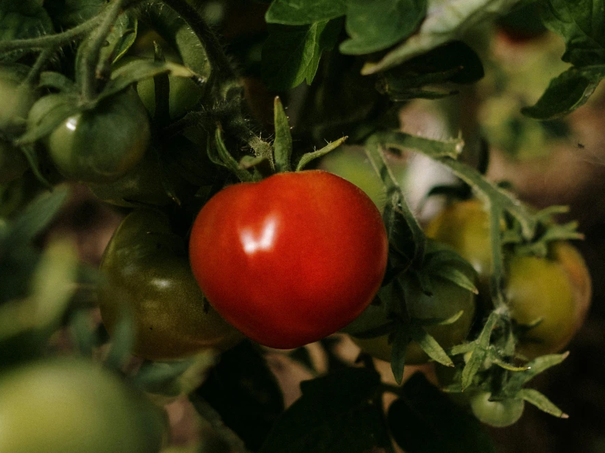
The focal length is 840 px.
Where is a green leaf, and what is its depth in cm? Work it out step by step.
Pixel: (433, 71)
Edge pixels: (378, 88), (478, 57)
Size in pixels = √((478 - 378)² + (88 - 57)²) = 105 px
True size ≈ 3.9 cm
Depth = focal length · true size / size in pixels = 840 · 3.9 / 105 = 31.2 cm
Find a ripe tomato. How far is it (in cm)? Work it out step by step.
Pixel: (289, 257)
Edge pixels: (192, 263), (386, 248)
Size in pixels = √((386 - 192)² + (263 - 248)²) = 195 px
True size ≈ 5.8 cm
Depth = focal length · true size / size in pixels = 840 · 5.8 / 195 = 25.0 cm
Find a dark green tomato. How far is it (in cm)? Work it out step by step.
Pixel: (159, 292)
Edge pixels: (119, 226), (194, 353)
Size in pixels = √((194 - 119)² + (353 - 226)²) = 147 px
True size ≈ 5.2 cm
Depth = focal length · true size / size in pixels = 840 · 5.2 / 147 = 29.7 cm
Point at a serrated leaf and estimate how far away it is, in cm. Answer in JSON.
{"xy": [568, 92], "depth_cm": 30.4}
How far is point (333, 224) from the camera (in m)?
0.250
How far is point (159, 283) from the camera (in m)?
0.291
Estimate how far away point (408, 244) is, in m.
0.306
